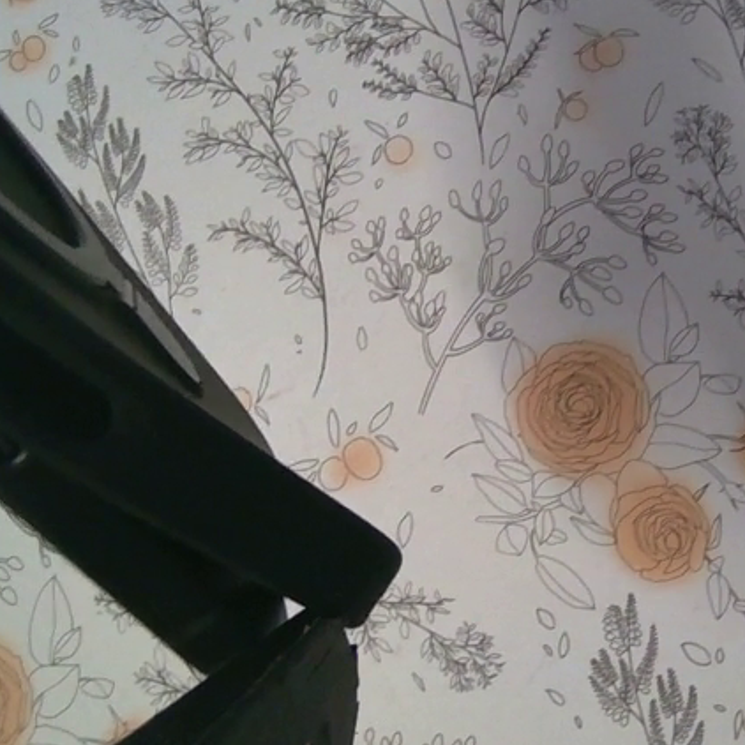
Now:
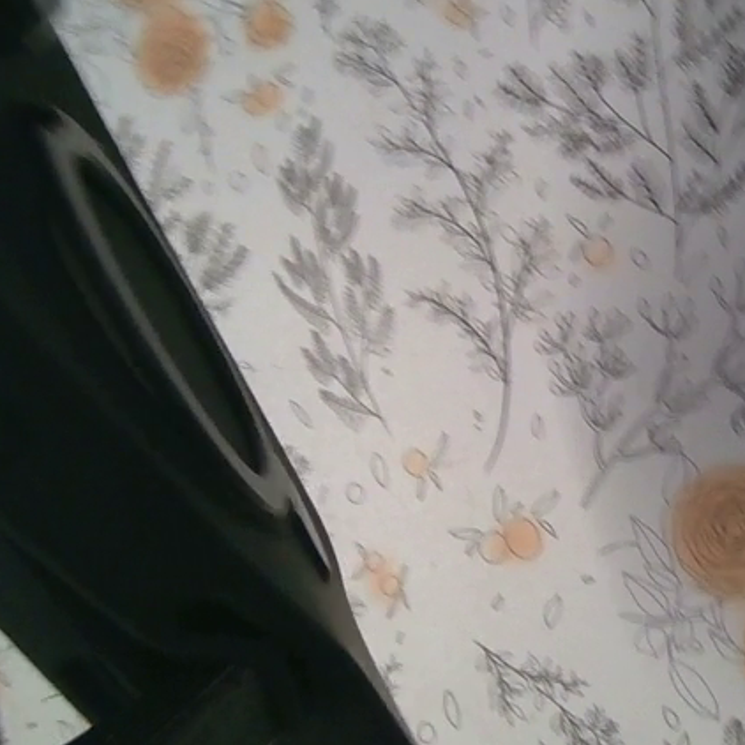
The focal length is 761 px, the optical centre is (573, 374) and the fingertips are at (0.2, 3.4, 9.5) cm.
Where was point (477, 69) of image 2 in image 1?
out of view
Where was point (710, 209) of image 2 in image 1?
[506, 89]
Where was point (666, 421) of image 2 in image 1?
[492, 307]
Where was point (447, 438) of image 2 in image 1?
[269, 369]
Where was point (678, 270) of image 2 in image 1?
[483, 155]
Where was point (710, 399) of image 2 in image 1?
[534, 278]
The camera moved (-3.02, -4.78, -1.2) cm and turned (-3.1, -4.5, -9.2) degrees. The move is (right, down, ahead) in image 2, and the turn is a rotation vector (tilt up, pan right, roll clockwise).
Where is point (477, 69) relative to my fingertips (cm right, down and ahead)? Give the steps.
Match in image 1: out of view, so can't triangulate
Estimated depth ≈ 25.2 cm
Right of the camera = (x - centre x) · depth / focal length = (477 - 573) · 25.2 / 761 = -3.2 cm
Down from the camera = (y - centre y) · depth / focal length = (69 - 374) · 25.2 / 761 = -10.1 cm
From the fingertips = (right, down, depth) - fingertips = (-3.2, -10.1, 25.2) - (0.2, 3.4, 9.5) = (-3.4, -13.5, 15.7) cm
Is that point where the fingertips would close? no
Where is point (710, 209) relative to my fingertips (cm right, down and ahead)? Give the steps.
Match in image 1: (506, 89)
Lens distortion: small
Corrected for the turn = (506, 89) rotated by (3.1, 4.5, 9.2) degrees = (616, 39)
Shift in y = 39 - 209 = -170 px
Pixels from centre = 39 - 374 = -335 px
Depth = (focal length · move down - pixels from centre · move ahead) / shift = (761 · (-4.78) - (-335) · (-1.2)) / (-170) = (-3637.58 - 402) / (-170) = -4039.58 / (-170) = 23.8 cm
Right of the camera = (x - centre x) · depth / focal length = (710 - 573) · 23.8 / 761 = 4.3 cm
Down from the camera = (y - centre y) · depth / focal length = (209 - 374) · 23.8 / 761 = -5.2 cm
From the fingertips = (right, down, depth) - fingertips = (4.3, -5.2, 23.8) - (0.2, 3.4, 9.5) = (4.1, -8.6, 14.3) cm
Is that point where the fingertips would close? no
